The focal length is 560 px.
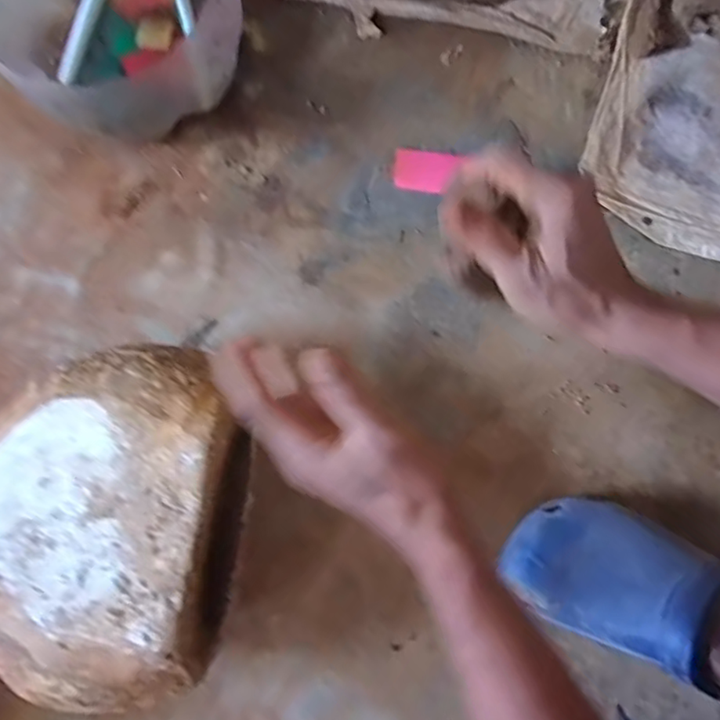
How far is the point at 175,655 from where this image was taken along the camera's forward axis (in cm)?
41.1

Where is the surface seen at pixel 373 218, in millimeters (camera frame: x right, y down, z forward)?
(14, -148, 573)

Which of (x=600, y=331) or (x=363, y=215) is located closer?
(x=600, y=331)

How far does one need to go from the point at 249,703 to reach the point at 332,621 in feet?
0.310

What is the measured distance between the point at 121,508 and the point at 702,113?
66.1cm

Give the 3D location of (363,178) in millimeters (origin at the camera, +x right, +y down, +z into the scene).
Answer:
(3, -193, 578)

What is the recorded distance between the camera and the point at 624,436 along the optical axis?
1.746 ft

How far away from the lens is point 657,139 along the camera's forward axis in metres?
0.563

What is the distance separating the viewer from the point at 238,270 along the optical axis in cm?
57.1

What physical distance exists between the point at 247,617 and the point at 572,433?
33.8 centimetres

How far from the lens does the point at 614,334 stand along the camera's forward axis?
1.117 ft

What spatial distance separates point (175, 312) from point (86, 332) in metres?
0.090

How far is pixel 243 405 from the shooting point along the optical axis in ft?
1.122

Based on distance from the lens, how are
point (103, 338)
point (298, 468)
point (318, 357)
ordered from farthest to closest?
point (103, 338), point (298, 468), point (318, 357)

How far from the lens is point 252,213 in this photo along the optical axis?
57.9cm

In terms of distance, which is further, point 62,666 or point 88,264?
point 88,264

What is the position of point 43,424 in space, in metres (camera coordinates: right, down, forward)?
(-0.249, 0.049, 0.452)

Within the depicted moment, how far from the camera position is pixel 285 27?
0.610 meters

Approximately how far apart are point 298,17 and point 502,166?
43.5 centimetres

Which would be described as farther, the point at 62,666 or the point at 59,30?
the point at 59,30

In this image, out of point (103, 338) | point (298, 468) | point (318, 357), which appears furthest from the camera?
point (103, 338)

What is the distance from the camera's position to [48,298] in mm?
571

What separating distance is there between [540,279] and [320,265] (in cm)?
29.3
